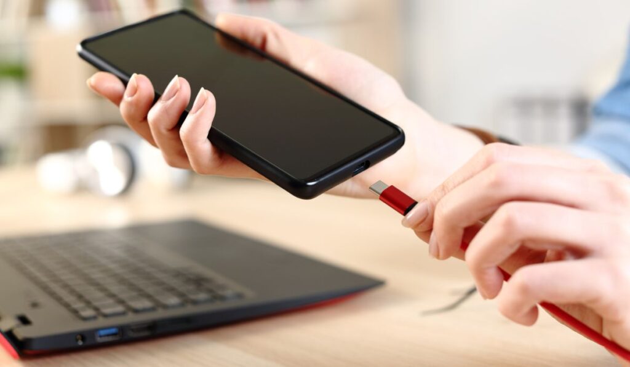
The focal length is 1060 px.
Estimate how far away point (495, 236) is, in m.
0.38
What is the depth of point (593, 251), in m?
0.38
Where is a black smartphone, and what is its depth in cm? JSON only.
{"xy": [254, 101], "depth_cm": 50.8}
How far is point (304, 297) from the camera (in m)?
0.51
